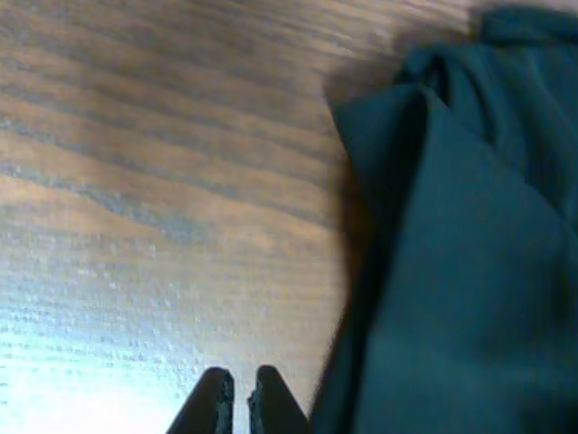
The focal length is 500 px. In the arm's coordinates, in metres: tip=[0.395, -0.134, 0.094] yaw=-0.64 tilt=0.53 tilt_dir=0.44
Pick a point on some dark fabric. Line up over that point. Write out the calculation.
Dark fabric: pixel (524, 374)
Where the gripper would land: (160, 301)
Gap right in the picture ≈ 0.160 m
Gap up in the picture ≈ -0.036 m
Picture right, in the arm's axes = (cos(yaw), sin(yaw)) = (cos(-0.64), sin(-0.64)) = (0.802, -0.597)
Picture up, in the arm's axes = (-sin(yaw), cos(yaw)) = (0.597, 0.802)
Move = gap right × picture right + gap up × picture up = 0.160 × (0.802, -0.597) + (-0.036) × (0.597, 0.802) = (0.107, -0.124) m
Goal = tip + move = (0.395, -0.134) + (0.107, -0.124) = (0.502, -0.258) m
Length of the move = √(0.107² + (-0.124)²) = 0.164 m
Already lined up (within 0.02 m)? 0.164 ≥ 0.02, so no
